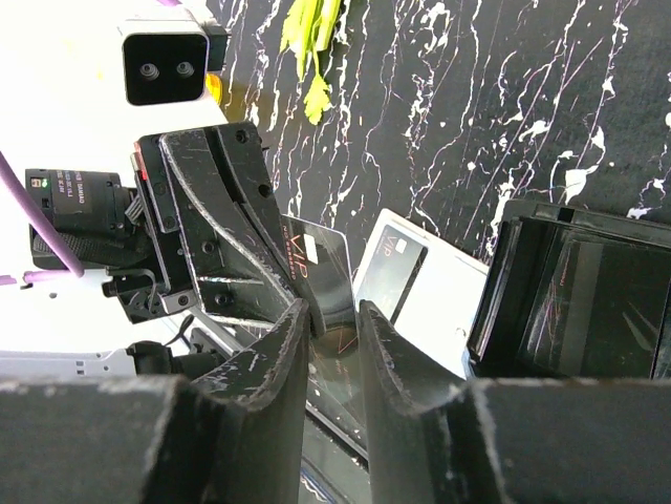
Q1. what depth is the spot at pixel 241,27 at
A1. 61.7 cm

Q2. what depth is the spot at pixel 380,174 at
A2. 40.2 cm

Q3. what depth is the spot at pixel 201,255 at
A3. 21.7 cm

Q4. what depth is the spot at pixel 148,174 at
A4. 20.4 cm

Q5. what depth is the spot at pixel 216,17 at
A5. 68.4 cm

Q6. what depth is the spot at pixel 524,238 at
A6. 26.0 cm

